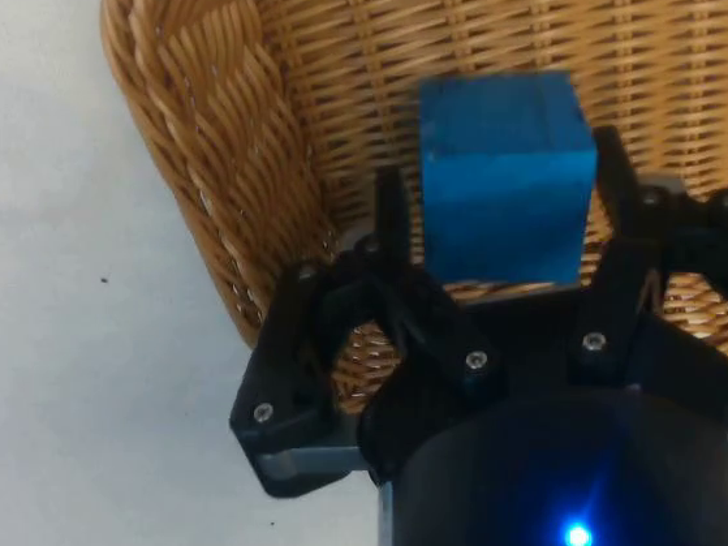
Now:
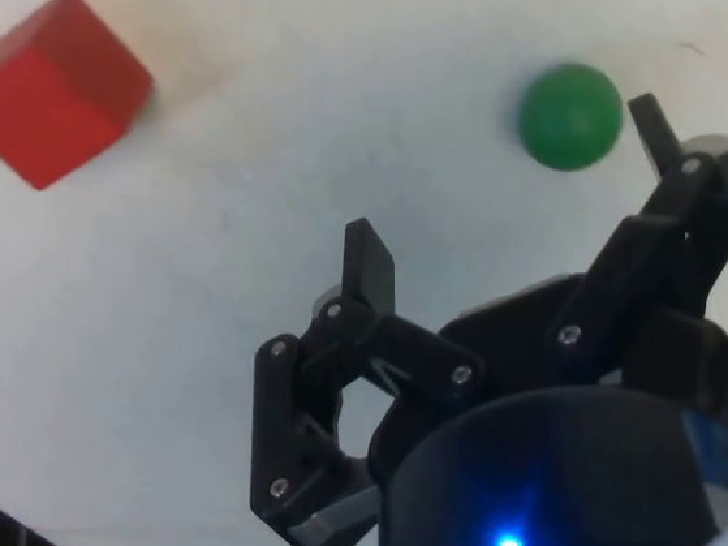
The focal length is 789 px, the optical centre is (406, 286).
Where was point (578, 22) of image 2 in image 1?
out of view
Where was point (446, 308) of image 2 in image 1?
out of view
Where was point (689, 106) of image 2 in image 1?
out of view
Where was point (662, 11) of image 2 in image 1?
out of view
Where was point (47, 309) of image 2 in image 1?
out of view
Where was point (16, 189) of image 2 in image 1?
[357, 513]
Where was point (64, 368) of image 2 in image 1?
out of view
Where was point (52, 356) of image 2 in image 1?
out of view
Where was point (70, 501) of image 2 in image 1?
out of view
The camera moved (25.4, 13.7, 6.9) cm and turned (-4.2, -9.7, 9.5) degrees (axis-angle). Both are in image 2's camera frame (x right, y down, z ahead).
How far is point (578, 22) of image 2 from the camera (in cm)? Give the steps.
In image 1: out of view, so can't triangulate
Estimated depth ≈ 32.5 cm
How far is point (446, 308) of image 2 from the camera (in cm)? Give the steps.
In image 1: out of view, so can't triangulate
Estimated depth ≈ 43.9 cm
